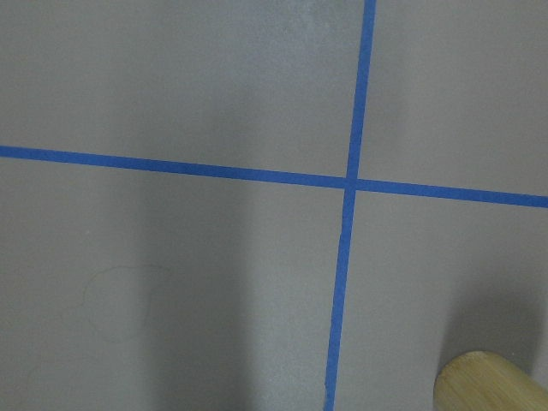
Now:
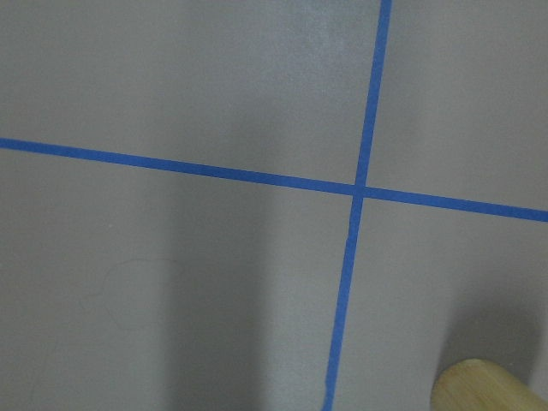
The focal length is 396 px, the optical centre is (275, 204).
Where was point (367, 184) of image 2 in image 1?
[359, 176]
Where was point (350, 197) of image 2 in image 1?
[342, 190]
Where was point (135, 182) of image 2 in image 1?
[112, 184]
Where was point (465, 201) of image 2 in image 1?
[461, 190]
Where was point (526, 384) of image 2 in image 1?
[528, 374]
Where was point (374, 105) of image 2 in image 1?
[363, 92]
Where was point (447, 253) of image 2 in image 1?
[444, 245]
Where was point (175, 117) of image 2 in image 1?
[151, 113]
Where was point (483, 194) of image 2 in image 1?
[479, 182]
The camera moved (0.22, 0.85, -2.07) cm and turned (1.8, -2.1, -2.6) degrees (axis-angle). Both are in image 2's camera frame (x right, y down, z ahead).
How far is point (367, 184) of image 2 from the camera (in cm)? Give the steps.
Same point in image 1: (359, 176)
Lens distortion: small
Without the rotation = (359, 176) rotated by (-1.8, 2.1, 2.6) degrees = (375, 192)
Parallax in x = 375 - 367 = 8 px, too small to triangulate
Depth by eye ≈ 36.3 cm
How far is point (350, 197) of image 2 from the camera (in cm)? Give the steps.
Same point in image 1: (342, 190)
Lens distortion: small
Without the rotation = (342, 190) rotated by (-1.8, 2.1, 2.6) degrees = (357, 206)
Parallax in y = 206 - 197 = 9 px, too small to triangulate
Depth by eye ≈ 36.5 cm
